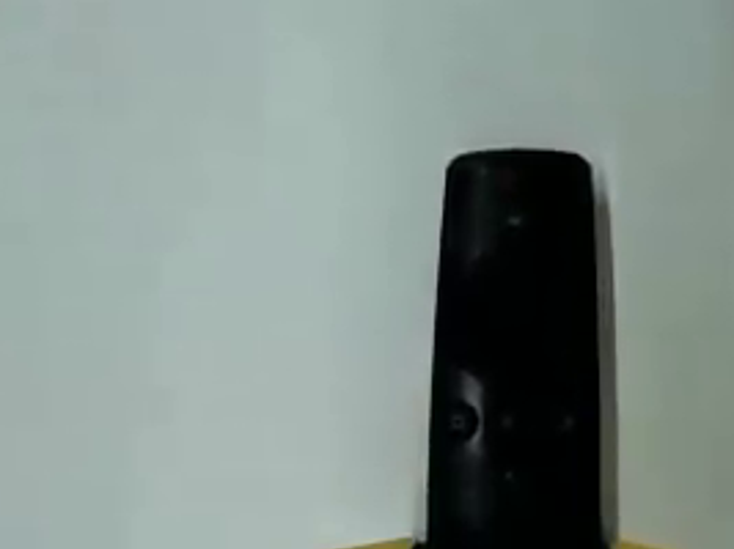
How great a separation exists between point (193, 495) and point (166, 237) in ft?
0.254

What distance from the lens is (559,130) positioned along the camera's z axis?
0.153 metres

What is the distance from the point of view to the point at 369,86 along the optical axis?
6.89 inches

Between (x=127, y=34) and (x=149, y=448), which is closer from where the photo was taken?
(x=149, y=448)

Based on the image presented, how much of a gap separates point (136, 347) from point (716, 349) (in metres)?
0.162

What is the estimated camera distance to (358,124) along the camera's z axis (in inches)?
6.73

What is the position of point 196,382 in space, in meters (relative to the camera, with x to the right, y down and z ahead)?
(-0.049, 0.030, 0.157)

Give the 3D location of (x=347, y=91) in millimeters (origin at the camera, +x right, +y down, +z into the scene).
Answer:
(-8, -56, 177)

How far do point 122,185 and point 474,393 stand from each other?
0.465 ft

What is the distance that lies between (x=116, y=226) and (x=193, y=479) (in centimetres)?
8.7

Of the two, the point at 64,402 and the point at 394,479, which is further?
the point at 64,402

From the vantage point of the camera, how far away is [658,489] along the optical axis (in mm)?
116

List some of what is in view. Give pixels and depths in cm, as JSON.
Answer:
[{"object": "slim black plastic remote control", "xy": [515, 457], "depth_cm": 11.1}]

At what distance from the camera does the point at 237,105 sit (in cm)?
18.7

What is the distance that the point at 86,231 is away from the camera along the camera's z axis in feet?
0.617

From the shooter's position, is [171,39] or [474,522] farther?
[171,39]

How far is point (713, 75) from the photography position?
0.480 feet

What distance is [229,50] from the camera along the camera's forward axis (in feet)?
0.651
